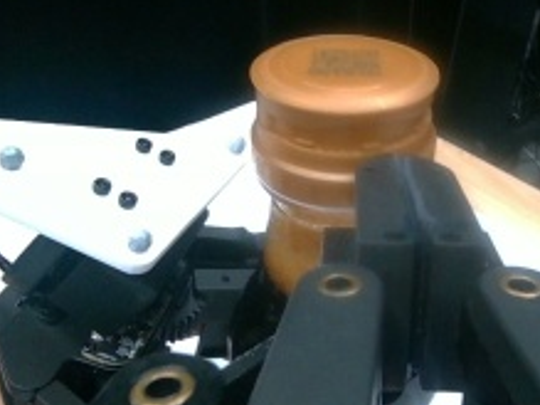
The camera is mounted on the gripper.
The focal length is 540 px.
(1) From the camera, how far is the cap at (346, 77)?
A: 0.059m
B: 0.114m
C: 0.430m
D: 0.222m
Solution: B: 0.114m
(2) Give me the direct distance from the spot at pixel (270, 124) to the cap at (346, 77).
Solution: 0.020m
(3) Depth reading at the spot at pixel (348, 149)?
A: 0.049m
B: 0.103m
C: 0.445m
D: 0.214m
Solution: B: 0.103m
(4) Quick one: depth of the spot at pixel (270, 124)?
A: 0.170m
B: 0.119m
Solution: B: 0.119m
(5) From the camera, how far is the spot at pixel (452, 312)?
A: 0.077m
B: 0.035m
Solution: A: 0.077m
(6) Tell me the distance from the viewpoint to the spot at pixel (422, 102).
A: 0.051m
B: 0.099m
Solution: B: 0.099m
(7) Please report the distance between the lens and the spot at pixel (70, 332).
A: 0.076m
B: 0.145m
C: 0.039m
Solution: B: 0.145m
